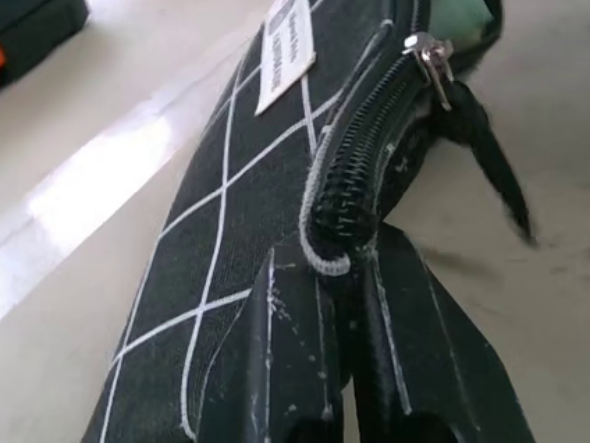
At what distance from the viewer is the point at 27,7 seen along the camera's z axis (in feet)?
1.048

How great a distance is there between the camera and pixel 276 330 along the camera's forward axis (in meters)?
0.066

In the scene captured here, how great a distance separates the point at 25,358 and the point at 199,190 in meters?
0.074

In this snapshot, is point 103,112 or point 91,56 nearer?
point 103,112

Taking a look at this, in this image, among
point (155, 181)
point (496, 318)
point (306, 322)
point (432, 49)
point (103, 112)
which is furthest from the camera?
point (103, 112)

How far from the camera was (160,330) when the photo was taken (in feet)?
0.462

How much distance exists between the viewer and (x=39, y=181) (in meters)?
0.243

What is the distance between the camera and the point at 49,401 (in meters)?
0.150

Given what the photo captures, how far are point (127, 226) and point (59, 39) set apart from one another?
0.681 ft

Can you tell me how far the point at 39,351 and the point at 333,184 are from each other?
0.128m

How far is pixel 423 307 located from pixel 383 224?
1.8 cm

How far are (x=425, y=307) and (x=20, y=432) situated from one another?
12.6cm

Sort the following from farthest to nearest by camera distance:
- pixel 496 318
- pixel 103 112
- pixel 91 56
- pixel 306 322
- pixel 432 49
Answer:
pixel 91 56, pixel 103 112, pixel 496 318, pixel 432 49, pixel 306 322

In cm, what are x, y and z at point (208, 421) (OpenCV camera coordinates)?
(-1.0, 2.3, 6.3)

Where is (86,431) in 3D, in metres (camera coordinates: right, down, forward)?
(-0.054, 0.054, 0.140)

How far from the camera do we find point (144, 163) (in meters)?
0.234

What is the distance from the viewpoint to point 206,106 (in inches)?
10.13

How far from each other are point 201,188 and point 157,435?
7.5cm

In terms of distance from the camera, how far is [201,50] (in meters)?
0.305

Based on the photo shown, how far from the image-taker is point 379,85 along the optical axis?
0.297 ft

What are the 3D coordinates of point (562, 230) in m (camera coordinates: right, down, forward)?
(0.074, 0.002, 0.153)

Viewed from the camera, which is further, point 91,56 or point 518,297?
point 91,56
